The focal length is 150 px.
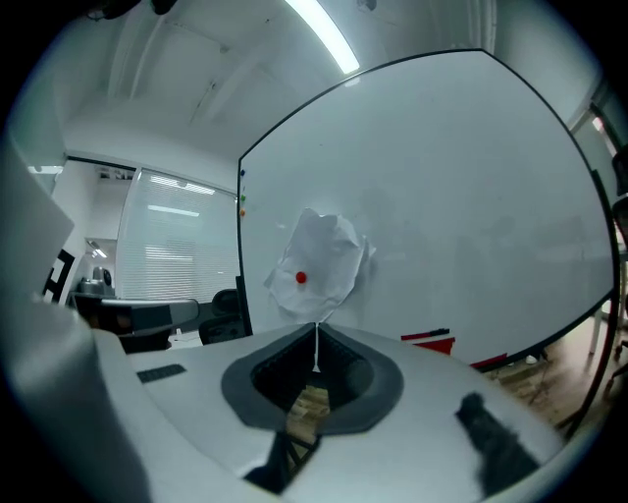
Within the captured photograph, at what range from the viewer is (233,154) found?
201.5 centimetres

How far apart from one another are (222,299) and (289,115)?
95.5 cm

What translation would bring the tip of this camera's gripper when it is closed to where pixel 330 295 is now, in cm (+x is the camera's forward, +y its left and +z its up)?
(22.3, -4.0, -4.8)

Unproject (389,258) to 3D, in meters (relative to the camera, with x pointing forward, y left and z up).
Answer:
(0.272, -0.143, -0.016)

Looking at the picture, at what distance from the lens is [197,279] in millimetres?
1298

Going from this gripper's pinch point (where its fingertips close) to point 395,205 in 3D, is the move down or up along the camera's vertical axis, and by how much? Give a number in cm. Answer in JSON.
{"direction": "up", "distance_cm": 14.3}

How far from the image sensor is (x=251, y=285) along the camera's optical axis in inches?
19.27

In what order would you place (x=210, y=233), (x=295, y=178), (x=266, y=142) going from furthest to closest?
(x=210, y=233), (x=266, y=142), (x=295, y=178)

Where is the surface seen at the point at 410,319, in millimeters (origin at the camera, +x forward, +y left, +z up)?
(240, -181, -131)

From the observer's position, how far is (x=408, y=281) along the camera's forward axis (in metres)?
0.25

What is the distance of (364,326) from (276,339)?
0.27 m

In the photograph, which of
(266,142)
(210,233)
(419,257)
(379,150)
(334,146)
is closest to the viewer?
(419,257)

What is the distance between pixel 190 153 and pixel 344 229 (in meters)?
2.43

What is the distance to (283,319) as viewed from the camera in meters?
0.40

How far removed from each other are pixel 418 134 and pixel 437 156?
0.07 meters

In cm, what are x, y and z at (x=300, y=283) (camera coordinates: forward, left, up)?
(37.5, 3.9, -8.4)

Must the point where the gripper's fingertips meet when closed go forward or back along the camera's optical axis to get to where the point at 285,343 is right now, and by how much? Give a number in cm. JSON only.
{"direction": "back", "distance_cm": 3.5}

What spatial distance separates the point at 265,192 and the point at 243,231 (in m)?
0.17

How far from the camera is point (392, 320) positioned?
0.26m

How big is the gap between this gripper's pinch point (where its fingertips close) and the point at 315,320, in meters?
0.27

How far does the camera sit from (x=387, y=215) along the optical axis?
27.8 centimetres

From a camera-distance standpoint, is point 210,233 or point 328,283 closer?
point 328,283

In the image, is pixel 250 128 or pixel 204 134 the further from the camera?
pixel 250 128

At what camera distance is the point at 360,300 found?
0.968 ft

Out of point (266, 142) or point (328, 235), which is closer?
point (328, 235)

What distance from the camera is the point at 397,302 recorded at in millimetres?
256

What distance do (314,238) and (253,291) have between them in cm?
29.8
